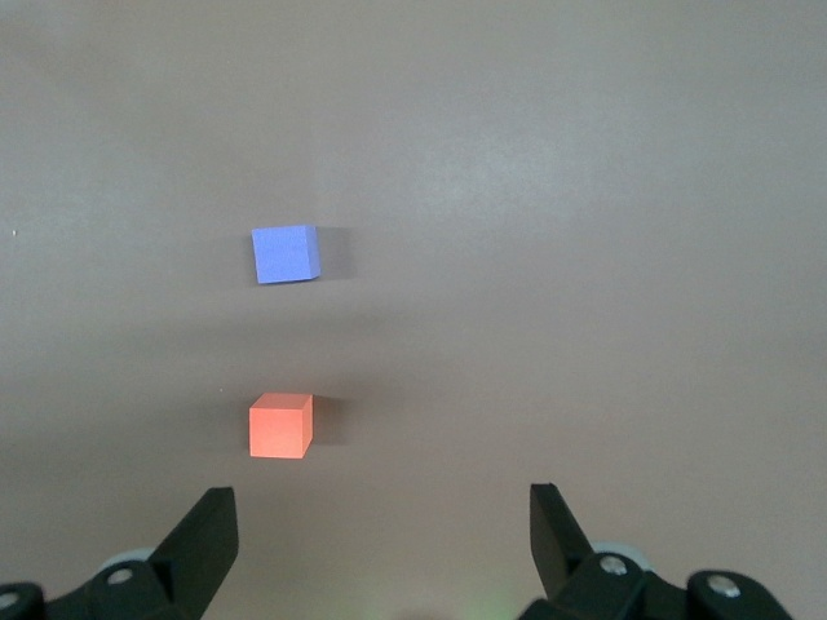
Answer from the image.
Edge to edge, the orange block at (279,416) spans 72 mm.
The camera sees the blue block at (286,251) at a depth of 548 mm.
